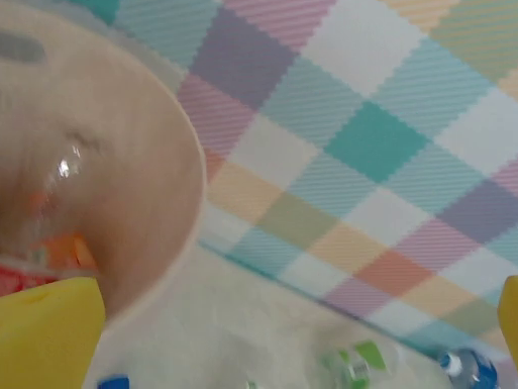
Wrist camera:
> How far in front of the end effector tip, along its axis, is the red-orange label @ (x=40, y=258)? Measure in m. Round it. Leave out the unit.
0.21
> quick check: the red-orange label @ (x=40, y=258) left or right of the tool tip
left
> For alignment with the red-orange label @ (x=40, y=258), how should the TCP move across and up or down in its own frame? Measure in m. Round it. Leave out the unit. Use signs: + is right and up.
-0.23, -0.17
